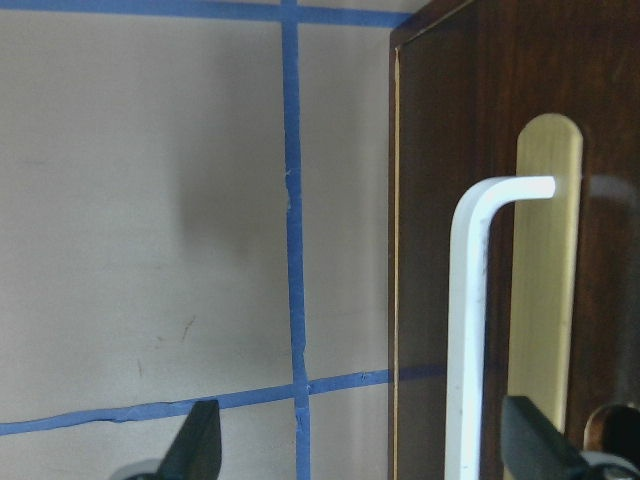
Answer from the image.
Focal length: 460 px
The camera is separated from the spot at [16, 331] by 27.0 centimetres.
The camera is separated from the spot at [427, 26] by 24.5 centimetres.
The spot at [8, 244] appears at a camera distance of 26.3 centimetres.
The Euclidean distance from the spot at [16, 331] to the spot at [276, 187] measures 17.5 centimetres.
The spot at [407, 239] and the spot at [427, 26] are 12.0 centimetres apart.
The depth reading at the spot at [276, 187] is 29.4 centimetres.
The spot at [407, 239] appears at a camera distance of 28.8 centimetres.
